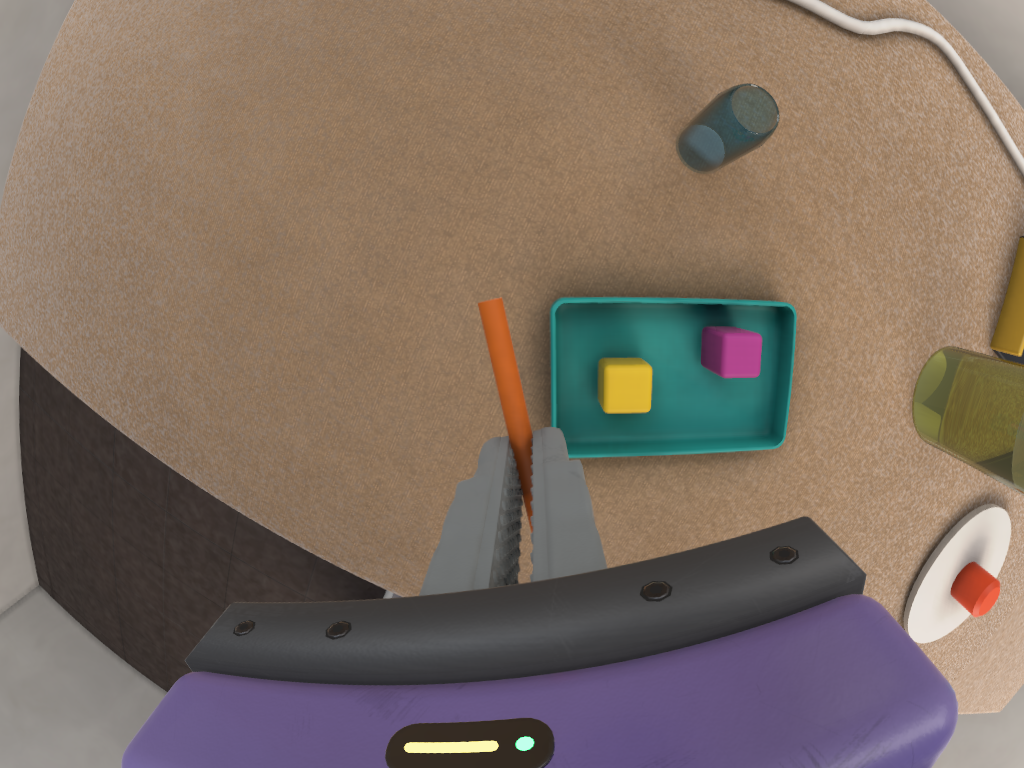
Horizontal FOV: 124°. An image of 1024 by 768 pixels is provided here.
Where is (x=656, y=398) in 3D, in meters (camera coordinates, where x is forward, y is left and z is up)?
(0.336, -0.106, -0.011)

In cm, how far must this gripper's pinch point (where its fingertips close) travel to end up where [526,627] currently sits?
12.3

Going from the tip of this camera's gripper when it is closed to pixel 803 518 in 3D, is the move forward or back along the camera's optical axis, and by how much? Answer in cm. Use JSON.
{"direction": "back", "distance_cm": 11.7}

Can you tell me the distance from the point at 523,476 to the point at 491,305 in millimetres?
65

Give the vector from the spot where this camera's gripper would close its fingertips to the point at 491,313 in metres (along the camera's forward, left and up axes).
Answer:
(-0.021, 0.013, 0.054)

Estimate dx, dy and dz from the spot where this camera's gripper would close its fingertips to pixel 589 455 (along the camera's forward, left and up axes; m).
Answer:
(0.140, -0.048, -0.020)

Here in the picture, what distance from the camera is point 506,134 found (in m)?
0.30

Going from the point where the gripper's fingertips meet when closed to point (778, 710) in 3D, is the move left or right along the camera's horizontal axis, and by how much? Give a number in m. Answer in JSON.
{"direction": "right", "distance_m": 0.022}

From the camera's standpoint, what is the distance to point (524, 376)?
34.0 centimetres

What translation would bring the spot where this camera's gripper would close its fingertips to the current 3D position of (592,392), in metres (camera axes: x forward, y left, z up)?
(0.154, -0.052, 0.024)

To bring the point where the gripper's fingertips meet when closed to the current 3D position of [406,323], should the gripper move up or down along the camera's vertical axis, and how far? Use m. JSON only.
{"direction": "up", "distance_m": 0.074}

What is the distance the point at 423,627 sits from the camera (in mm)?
65

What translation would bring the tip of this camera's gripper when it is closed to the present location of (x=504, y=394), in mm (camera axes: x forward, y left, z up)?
(-15, 9, 26)

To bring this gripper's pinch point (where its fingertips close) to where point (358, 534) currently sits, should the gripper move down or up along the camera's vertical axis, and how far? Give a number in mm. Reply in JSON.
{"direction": "down", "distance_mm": 99}

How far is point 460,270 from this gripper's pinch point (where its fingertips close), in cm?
18.4

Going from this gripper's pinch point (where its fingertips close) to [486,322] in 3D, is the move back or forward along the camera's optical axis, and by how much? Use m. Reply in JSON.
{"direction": "back", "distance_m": 0.020}

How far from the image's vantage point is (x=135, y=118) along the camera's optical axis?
0.30 meters

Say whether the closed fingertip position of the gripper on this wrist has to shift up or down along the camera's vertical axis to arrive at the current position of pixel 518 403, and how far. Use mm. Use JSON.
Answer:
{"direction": "up", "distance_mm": 23}
